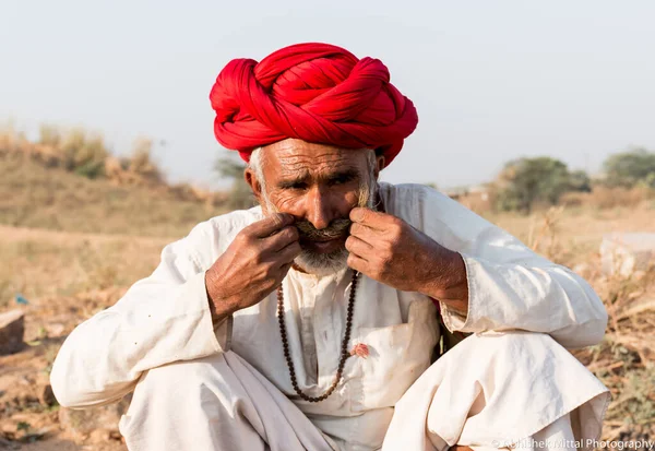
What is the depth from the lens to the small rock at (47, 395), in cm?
437.1
